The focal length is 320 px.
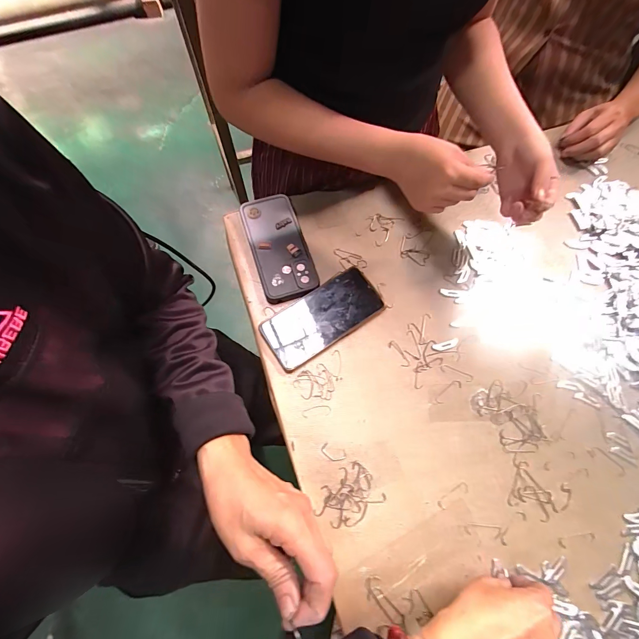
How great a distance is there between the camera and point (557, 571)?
355 mm

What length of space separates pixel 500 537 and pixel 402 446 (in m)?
0.14

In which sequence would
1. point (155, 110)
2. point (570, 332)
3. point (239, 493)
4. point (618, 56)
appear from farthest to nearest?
point (155, 110)
point (618, 56)
point (570, 332)
point (239, 493)

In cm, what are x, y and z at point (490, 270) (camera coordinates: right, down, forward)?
(26.1, -7.5, 48.3)

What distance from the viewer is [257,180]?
539 mm

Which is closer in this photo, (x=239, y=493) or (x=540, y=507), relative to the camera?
(x=239, y=493)

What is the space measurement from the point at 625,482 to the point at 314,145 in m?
0.56

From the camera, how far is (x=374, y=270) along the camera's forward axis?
1.556ft

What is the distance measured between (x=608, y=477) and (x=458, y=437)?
0.19 metres

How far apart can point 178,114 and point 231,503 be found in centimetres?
187.5

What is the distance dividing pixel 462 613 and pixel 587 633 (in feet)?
0.62

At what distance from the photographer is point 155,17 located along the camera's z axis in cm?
169.4

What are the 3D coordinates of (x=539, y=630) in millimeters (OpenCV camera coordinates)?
(182, 258, 263)

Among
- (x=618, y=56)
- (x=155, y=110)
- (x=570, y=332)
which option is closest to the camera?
(x=570, y=332)

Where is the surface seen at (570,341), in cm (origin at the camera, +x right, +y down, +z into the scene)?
(35.4, 3.1, 44.6)

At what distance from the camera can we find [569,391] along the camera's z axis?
16.71 inches

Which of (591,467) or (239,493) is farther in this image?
(591,467)

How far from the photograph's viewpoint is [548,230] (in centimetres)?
51.8

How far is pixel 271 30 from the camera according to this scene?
30.4 cm

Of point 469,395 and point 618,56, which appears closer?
point 469,395

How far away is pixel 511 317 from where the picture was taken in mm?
455

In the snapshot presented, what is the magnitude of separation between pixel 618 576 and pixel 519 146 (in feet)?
1.68

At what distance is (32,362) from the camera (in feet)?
0.56
